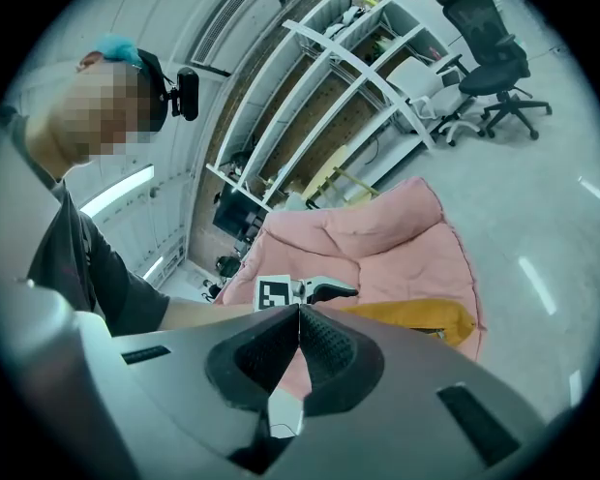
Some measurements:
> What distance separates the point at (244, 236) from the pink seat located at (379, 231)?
280.0cm
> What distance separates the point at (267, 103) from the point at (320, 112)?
75.9cm
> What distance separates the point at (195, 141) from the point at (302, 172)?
218.3cm
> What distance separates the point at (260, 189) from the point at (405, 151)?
220.0cm
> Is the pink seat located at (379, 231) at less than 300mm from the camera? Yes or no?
No
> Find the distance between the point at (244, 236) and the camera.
287.1cm
